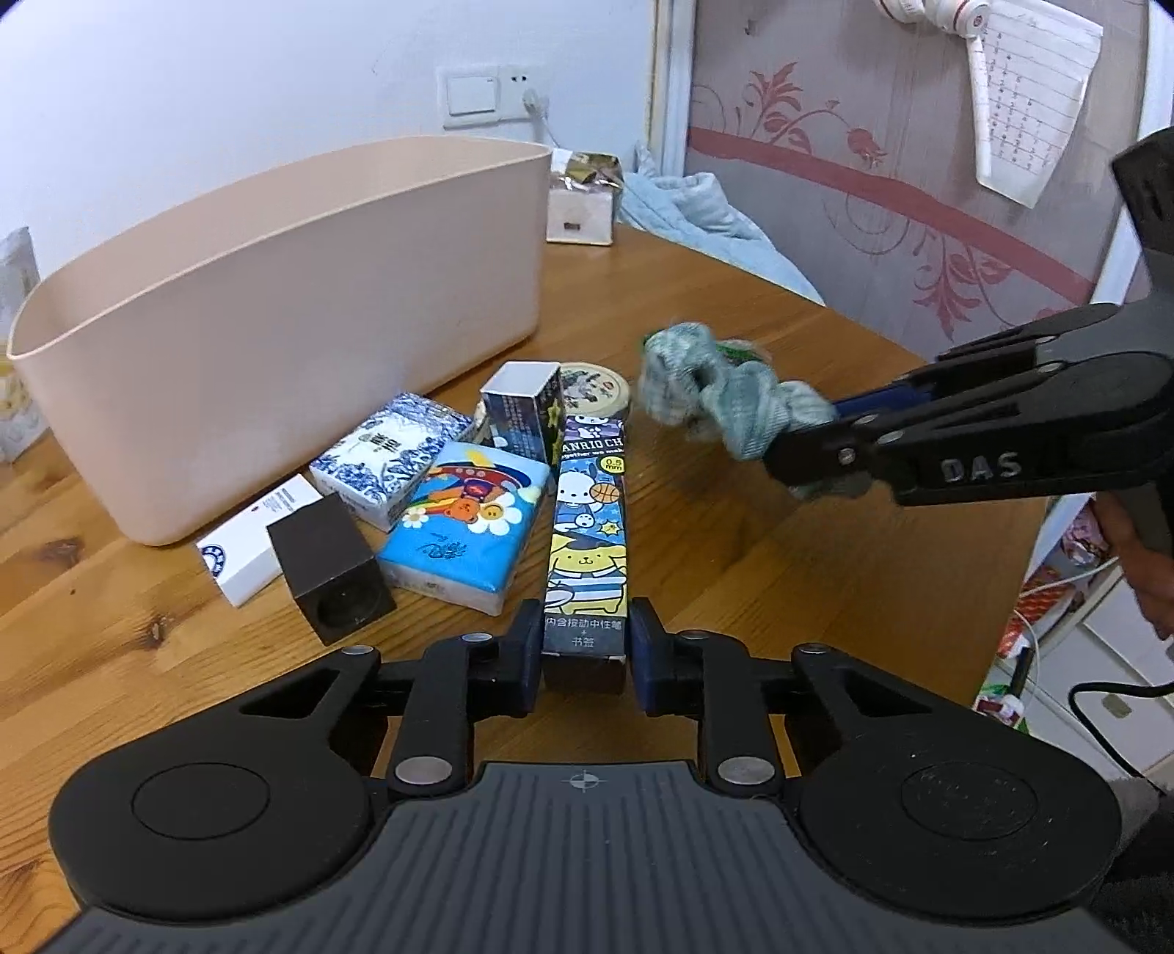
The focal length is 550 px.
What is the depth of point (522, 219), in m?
0.261
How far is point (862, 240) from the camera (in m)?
0.661
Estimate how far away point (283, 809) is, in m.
0.048
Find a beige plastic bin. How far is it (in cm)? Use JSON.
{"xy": [202, 352], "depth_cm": 16.5}
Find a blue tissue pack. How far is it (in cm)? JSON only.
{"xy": [458, 538], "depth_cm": 18.9}
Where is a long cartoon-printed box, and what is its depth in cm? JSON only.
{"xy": [585, 630], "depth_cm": 13.2}
